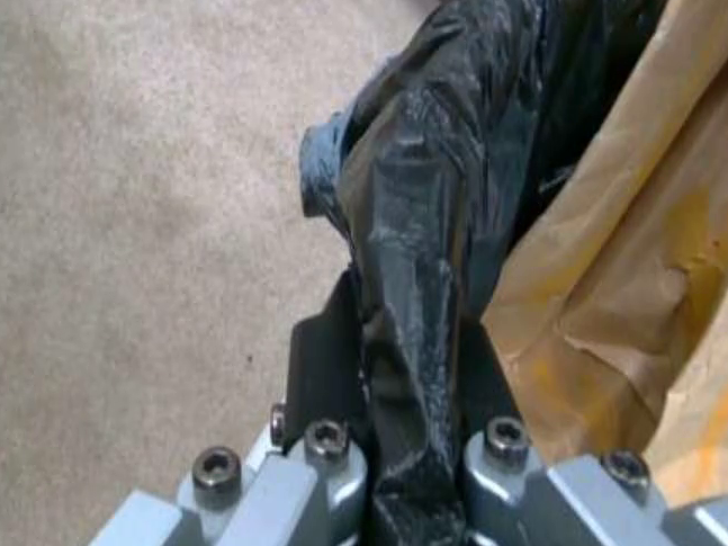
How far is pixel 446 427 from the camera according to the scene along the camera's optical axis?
0.089 meters

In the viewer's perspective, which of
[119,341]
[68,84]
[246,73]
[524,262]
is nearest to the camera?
[524,262]

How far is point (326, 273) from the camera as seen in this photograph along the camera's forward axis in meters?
0.726

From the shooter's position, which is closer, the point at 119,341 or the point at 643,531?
the point at 643,531

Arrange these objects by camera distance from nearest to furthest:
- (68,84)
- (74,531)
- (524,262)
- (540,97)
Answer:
(540,97) → (524,262) → (74,531) → (68,84)

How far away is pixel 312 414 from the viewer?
0.099m

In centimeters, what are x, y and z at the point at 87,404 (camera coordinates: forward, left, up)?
(48.0, 25.1, -8.9)

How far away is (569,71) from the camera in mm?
134

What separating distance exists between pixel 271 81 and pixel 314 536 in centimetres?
84.5

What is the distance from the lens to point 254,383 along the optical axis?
59.1 cm

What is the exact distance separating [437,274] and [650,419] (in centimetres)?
10.4

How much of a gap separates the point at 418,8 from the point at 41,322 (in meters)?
1.078

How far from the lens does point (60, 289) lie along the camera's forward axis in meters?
0.514

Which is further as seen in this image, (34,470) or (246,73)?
(246,73)

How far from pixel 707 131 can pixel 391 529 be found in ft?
0.403

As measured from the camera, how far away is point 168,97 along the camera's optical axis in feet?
2.374

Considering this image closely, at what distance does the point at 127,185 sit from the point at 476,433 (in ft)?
1.987

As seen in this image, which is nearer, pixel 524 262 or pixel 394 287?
pixel 394 287

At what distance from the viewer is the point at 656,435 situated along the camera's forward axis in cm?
16.4

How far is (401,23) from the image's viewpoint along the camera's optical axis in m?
1.248

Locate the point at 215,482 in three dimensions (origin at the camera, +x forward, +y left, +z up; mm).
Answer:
(88, 24, -26)

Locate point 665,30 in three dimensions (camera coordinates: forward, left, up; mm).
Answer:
(125, -65, 39)

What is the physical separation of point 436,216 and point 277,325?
557 mm
